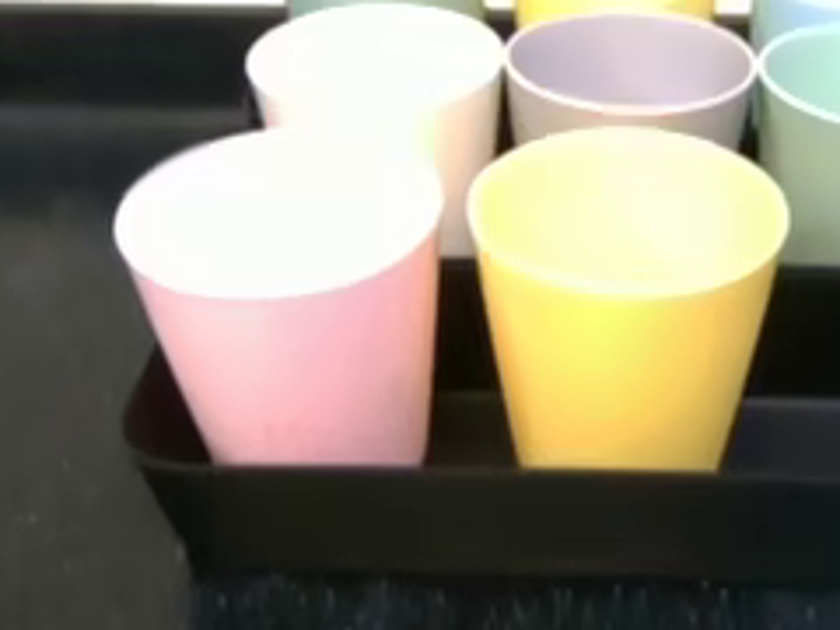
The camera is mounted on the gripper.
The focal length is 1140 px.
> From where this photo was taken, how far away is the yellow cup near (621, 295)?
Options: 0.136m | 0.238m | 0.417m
0.238m
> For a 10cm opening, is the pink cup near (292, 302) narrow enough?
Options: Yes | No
Yes
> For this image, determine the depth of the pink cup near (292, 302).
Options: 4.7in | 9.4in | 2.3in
9.4in
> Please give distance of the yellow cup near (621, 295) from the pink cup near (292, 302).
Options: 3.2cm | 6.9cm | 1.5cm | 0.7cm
6.9cm
